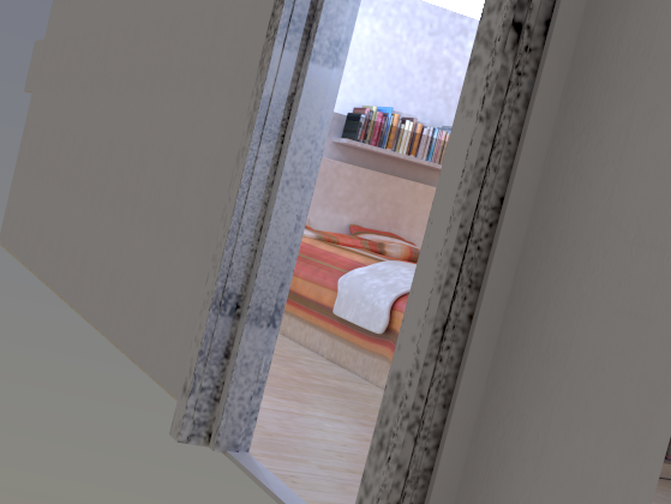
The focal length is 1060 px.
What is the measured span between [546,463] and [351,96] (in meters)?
5.72

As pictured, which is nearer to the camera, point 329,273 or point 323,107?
point 323,107

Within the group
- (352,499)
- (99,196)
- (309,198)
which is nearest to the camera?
(352,499)

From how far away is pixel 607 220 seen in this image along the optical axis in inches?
68.0

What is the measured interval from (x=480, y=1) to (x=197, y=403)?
18.2ft

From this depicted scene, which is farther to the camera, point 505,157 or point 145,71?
point 145,71

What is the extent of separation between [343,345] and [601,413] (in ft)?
10.2

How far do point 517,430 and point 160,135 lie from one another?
2.40 metres

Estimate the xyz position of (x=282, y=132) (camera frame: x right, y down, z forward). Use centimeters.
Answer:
(-13, -30, 267)

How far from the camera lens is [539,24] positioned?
6.20 ft

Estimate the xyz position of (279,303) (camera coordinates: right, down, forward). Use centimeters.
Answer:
(-14, 13, 272)

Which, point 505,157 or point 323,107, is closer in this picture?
point 505,157

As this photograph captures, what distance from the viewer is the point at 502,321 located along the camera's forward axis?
6.26 feet

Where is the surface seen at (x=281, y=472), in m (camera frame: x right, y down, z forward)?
(-0.13, 0.55, 2.63)

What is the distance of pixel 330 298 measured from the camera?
4.84 meters

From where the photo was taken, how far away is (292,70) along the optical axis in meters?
2.66

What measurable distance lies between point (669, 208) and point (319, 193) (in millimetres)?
5583

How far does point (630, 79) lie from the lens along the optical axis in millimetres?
1750

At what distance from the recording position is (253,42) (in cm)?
324

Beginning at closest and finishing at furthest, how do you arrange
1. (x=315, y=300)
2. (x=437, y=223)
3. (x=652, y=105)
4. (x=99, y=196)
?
(x=652, y=105) → (x=437, y=223) → (x=99, y=196) → (x=315, y=300)

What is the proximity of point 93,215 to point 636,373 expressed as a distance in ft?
10.8

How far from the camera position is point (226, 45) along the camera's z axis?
136 inches

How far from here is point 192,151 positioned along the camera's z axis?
3540 millimetres
